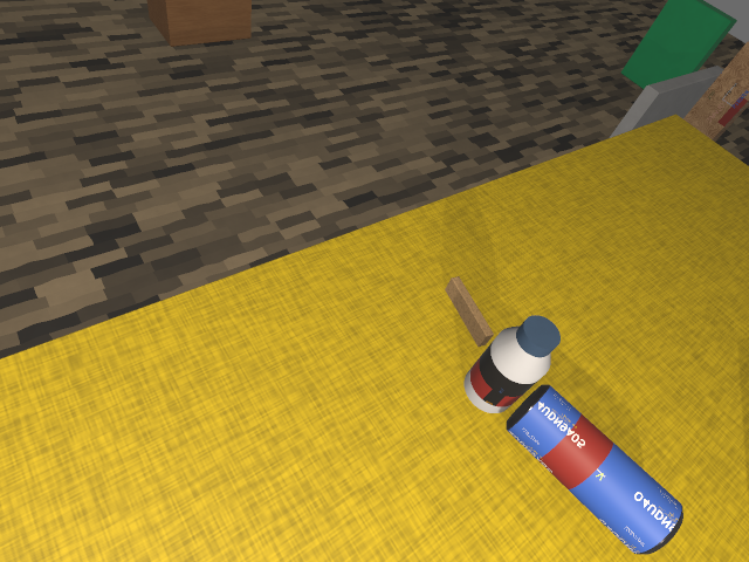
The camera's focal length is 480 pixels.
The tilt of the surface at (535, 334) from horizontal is 1°.
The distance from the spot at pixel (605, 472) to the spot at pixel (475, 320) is 0.17 metres.
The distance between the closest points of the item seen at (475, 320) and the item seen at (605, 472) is 0.06 metres.
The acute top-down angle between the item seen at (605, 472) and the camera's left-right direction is 45°.
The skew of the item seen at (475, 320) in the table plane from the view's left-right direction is 67°.
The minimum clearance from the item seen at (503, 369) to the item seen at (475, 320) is 0.02 metres.
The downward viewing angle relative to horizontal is 50°.
